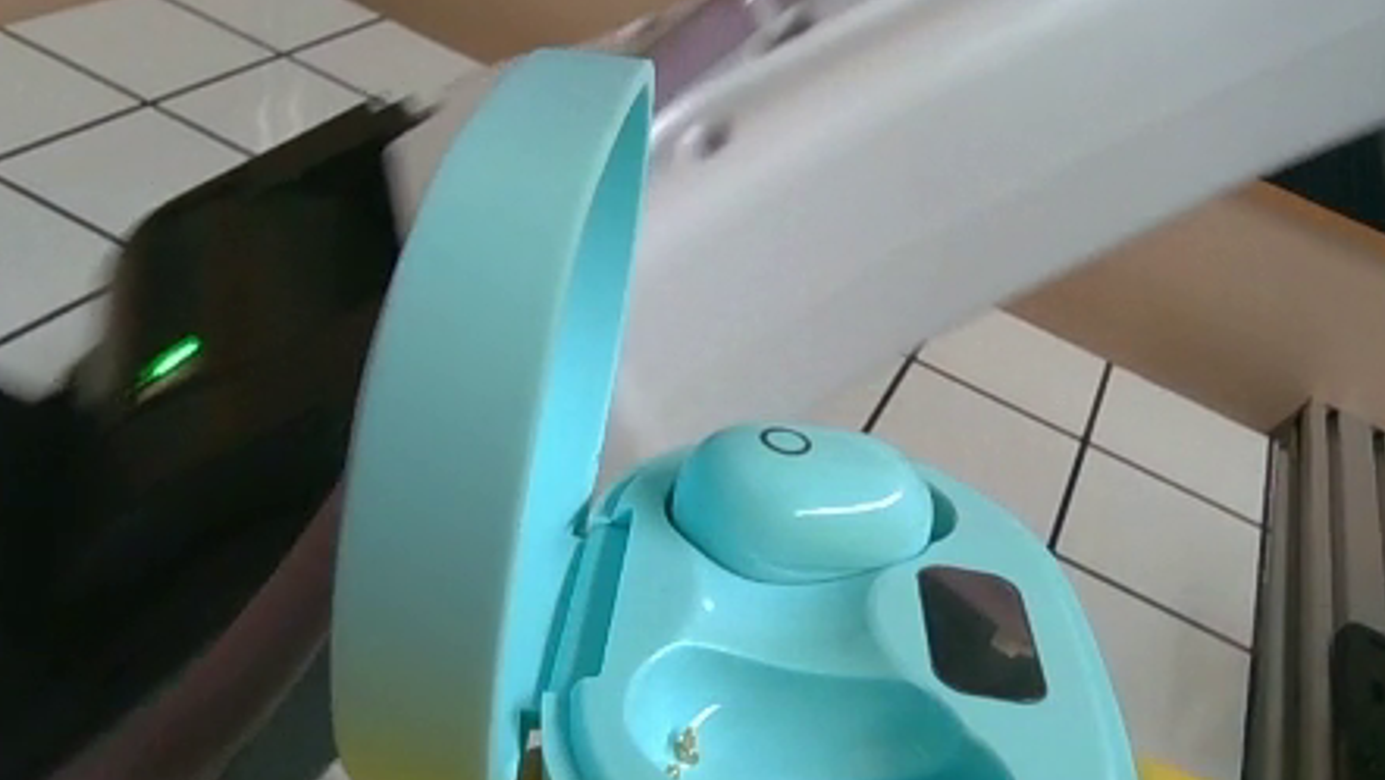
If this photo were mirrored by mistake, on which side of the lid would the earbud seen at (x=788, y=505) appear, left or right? left
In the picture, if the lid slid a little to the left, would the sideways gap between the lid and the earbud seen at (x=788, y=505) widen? yes
